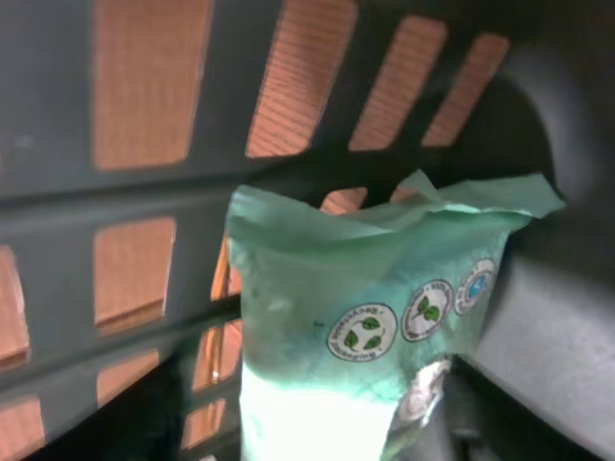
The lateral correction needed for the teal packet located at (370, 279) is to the right.
